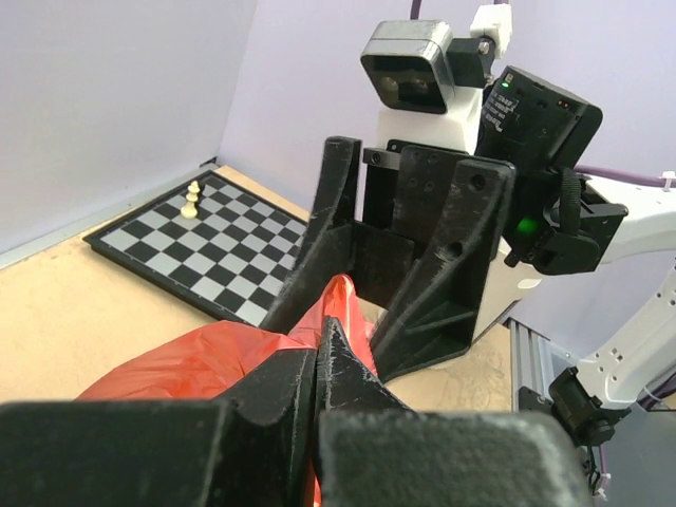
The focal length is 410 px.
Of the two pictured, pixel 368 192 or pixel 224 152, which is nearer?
pixel 368 192

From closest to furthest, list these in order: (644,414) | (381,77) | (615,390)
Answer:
(381,77), (615,390), (644,414)

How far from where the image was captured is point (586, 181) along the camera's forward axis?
13.01 inches

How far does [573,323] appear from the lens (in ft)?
2.776

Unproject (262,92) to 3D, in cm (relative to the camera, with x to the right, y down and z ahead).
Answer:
(-16.8, -33.6, 84.0)

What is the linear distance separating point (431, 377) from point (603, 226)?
417mm

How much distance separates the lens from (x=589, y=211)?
29.5cm

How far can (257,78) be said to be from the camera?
83.0 cm

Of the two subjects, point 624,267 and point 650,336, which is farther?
point 624,267

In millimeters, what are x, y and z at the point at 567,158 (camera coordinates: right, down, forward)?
(148, -65, 271)

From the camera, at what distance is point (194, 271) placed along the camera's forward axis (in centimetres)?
59.1

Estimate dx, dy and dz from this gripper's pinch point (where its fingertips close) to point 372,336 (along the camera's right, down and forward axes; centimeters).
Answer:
(2.1, 1.2, 3.8)

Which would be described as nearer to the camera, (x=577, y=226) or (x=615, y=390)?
(x=577, y=226)

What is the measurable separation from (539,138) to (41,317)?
535mm

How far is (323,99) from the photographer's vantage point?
2.644 ft

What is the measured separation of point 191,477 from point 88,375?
50.1 cm

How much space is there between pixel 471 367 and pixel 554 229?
1.592 feet

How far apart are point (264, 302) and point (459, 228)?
1.479ft

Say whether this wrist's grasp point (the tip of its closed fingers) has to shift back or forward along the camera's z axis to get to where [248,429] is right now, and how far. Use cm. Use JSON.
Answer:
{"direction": "back", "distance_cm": 10.7}

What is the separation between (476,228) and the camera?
0.189 meters

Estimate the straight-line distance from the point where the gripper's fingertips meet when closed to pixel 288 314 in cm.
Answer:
6.8

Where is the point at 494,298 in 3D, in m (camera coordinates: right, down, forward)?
(0.207, 0.057, 0.568)

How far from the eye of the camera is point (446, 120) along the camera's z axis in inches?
8.52

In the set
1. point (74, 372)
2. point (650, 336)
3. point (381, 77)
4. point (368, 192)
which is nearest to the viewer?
point (381, 77)

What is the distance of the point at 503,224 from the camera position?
19.9cm

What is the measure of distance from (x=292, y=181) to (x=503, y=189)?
2.471 feet

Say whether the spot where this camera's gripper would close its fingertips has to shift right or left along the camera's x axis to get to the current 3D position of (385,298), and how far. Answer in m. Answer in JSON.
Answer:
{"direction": "right", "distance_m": 0.033}
